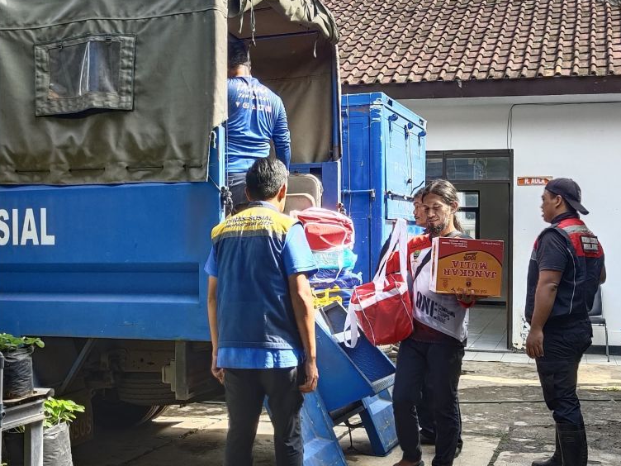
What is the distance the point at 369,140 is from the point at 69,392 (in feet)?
10.4

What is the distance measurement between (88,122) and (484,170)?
6.85 meters

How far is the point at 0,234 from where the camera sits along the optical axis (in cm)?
463

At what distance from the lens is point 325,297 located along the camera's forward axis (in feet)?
15.9

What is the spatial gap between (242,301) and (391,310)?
1.05 metres

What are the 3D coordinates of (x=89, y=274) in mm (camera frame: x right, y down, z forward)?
(-1232, 232, 4444)

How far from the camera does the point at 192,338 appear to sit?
164 inches

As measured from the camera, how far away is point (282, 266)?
369cm

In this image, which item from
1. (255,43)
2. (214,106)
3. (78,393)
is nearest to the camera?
(214,106)

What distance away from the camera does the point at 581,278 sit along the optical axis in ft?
14.4

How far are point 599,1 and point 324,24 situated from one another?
8.44 metres

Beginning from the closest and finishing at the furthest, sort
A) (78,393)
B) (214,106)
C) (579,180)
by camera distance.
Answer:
1. (214,106)
2. (78,393)
3. (579,180)

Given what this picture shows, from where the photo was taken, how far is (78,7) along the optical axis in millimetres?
4435

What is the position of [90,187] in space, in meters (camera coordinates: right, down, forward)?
(-1.21, -0.25, 4.38)

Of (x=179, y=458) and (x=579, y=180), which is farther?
(x=579, y=180)

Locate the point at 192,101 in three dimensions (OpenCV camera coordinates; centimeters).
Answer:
(-61, -69, 415)

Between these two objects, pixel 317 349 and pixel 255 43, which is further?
pixel 255 43

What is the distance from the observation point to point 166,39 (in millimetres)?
4230

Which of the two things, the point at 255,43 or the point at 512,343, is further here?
the point at 512,343

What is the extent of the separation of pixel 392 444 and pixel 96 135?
9.19 feet

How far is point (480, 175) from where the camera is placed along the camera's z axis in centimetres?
1030

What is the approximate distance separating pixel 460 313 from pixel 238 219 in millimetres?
1413

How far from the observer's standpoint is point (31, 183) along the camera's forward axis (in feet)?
14.8
